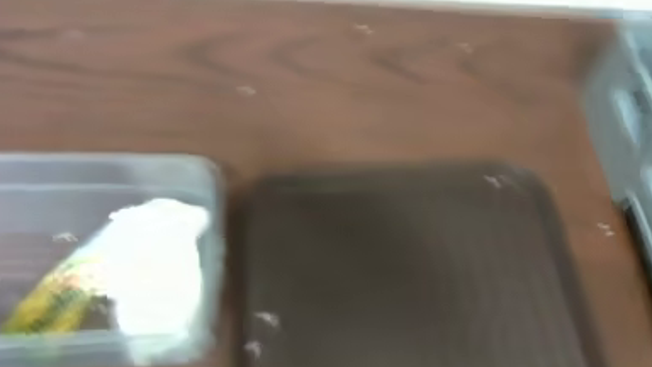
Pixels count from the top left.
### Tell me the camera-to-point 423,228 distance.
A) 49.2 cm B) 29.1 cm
A) 49.2 cm

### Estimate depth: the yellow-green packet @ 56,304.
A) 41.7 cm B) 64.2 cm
A) 41.7 cm

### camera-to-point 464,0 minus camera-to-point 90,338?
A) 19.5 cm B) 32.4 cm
B) 32.4 cm

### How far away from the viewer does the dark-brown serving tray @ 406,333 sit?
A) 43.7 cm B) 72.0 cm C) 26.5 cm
A) 43.7 cm

